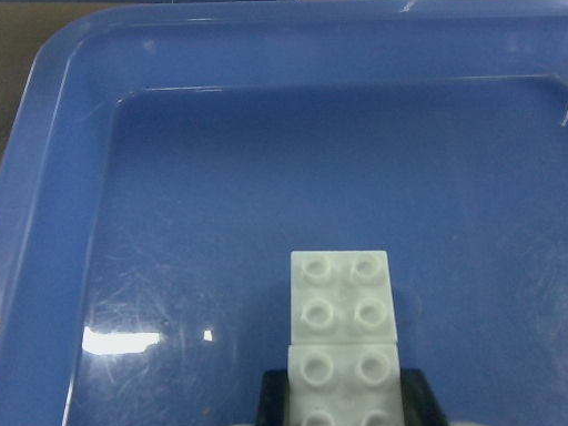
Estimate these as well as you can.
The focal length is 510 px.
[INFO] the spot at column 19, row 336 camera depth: 16 centimetres.
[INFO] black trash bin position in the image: Not in this picture.
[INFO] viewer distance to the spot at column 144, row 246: 20 centimetres.
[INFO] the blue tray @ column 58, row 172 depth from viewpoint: 19 centimetres.
